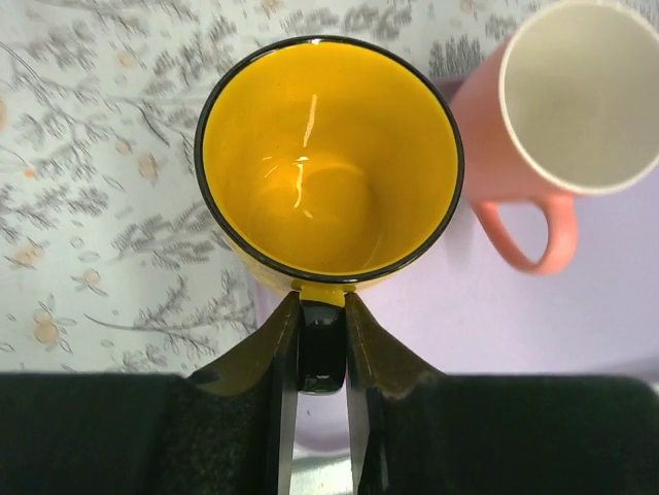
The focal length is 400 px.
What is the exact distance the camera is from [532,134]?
0.243 metres

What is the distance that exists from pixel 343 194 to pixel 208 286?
0.110 metres

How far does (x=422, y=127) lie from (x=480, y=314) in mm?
160

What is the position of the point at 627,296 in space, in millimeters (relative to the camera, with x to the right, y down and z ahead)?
(207, 30, 276)

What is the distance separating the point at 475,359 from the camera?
10.40 inches

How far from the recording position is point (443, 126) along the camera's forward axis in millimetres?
139

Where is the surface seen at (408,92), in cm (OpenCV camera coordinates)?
(2.8, -5.8, 14.4)

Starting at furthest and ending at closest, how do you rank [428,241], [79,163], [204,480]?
[79,163] → [428,241] → [204,480]

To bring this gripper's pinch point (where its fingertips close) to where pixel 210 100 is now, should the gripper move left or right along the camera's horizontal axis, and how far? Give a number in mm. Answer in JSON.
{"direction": "left", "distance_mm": 35}

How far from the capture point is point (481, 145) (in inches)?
7.22

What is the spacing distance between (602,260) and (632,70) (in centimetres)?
14.0

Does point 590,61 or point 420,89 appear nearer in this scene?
point 420,89

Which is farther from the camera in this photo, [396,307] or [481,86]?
[396,307]

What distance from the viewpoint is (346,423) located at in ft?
0.831

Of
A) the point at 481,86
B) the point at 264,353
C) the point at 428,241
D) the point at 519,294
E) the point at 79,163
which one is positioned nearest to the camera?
the point at 264,353

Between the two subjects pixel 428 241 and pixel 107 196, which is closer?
pixel 428 241

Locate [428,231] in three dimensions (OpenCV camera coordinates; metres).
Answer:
(0.033, -0.007, 0.135)

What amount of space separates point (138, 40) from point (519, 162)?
0.232m

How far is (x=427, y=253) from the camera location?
0.261m

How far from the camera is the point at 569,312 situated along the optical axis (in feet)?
0.891

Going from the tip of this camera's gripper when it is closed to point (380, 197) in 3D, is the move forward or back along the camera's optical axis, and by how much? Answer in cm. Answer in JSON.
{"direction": "forward", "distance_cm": 4.2}

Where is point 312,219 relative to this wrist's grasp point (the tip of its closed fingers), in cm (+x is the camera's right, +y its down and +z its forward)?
(-0.6, -3.5, 4.3)

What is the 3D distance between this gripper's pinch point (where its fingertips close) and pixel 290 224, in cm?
5.4

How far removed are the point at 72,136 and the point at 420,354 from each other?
0.255 meters

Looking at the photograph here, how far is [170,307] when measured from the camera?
245 millimetres

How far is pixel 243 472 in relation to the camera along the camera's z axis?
5.5 cm

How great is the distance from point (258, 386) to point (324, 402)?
19.8 centimetres
